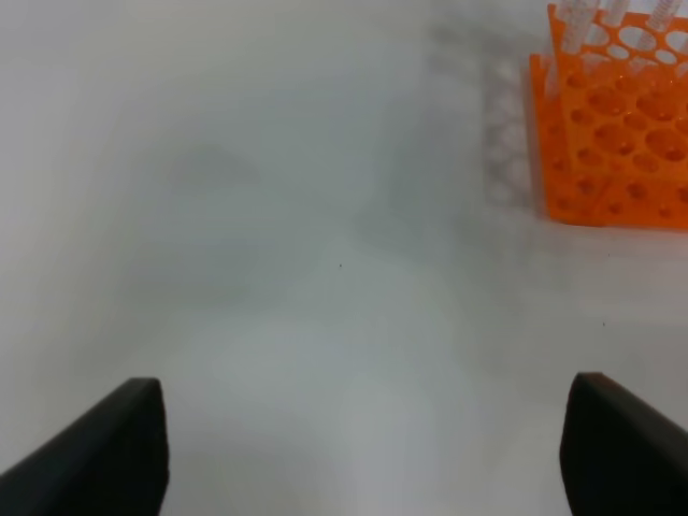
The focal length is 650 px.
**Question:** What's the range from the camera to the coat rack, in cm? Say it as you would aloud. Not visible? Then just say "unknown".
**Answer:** unknown

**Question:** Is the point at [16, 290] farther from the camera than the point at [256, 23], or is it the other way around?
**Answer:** The point at [256, 23].

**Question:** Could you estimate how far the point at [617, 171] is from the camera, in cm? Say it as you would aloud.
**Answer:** Forty-three centimetres.

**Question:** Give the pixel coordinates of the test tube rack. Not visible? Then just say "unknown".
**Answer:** [612, 139]

